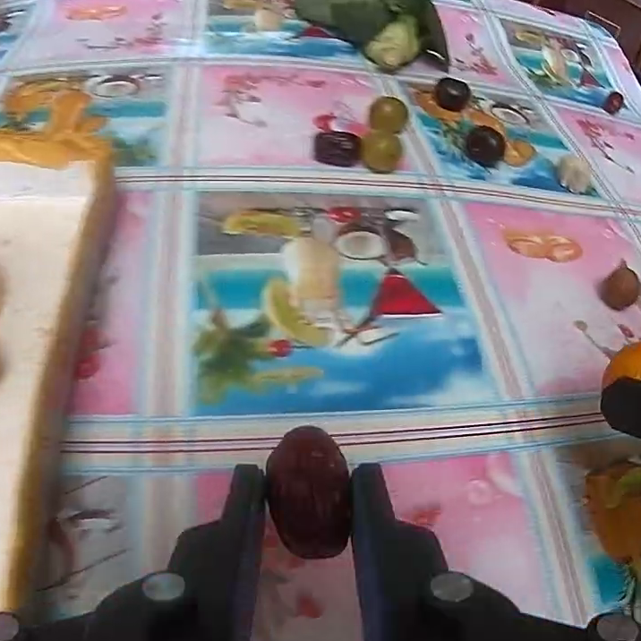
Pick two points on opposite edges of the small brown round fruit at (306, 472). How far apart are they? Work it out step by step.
Real size ≈ 3.0 cm
Edge pixels: (304, 426), (312, 557)
Size in the image = sqrt((312 - 304)^2 + (557 - 426)^2) = 131 px
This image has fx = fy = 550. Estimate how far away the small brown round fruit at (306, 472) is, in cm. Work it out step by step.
Depth = focal length * real size / size in the image = 550 * 3.0 / 131 = 12.6 cm
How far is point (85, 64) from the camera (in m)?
0.344
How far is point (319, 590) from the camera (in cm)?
16.5
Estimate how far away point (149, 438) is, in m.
0.189
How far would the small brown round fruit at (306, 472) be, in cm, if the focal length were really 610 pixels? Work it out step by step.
Depth = focal length * real size / size in the image = 610 * 3.0 / 131 = 14.0 cm
